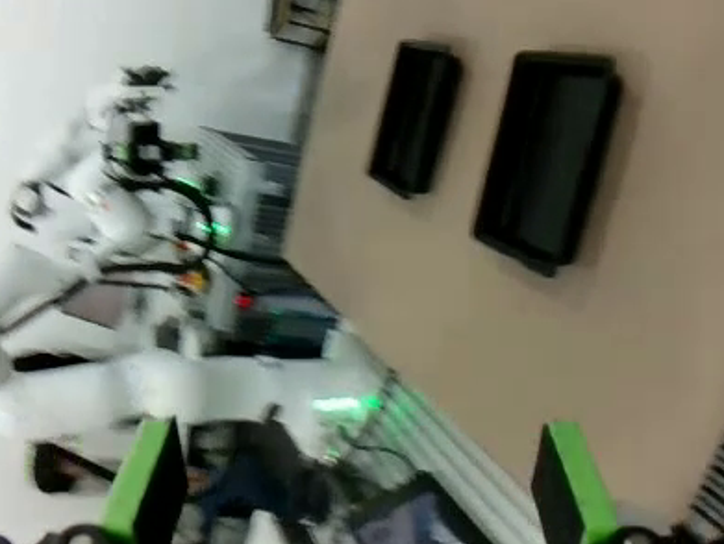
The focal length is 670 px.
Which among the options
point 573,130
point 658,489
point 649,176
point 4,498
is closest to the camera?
point 658,489

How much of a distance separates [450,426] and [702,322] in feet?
1.800

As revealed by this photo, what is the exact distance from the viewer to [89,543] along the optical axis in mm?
92

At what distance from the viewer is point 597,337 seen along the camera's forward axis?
0.529m

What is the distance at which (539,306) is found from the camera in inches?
23.52

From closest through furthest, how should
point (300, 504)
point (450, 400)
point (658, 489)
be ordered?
point (658, 489) → point (450, 400) → point (300, 504)

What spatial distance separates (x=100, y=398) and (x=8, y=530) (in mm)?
2811

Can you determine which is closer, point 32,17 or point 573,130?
point 573,130

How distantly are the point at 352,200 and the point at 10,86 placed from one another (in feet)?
9.721

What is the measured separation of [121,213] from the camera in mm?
1117

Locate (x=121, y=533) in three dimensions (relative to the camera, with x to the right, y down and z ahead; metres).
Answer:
(-0.040, 0.044, 0.100)

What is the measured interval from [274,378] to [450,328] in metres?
0.487

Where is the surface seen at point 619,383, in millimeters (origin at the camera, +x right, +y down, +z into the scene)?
(207, 91, 501)

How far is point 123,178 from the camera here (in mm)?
1088

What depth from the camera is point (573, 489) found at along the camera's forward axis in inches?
4.32

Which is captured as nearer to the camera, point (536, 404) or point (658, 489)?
point (658, 489)

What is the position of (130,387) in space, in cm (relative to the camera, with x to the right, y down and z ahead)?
(-38.7, 19.6, 105.3)

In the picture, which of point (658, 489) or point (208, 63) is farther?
point (208, 63)

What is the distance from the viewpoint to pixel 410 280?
812 mm

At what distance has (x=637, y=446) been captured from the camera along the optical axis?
1.554 ft

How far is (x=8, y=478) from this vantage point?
3.455 metres

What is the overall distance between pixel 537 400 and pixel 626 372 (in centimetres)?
10.9

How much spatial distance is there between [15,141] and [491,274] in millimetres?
3314
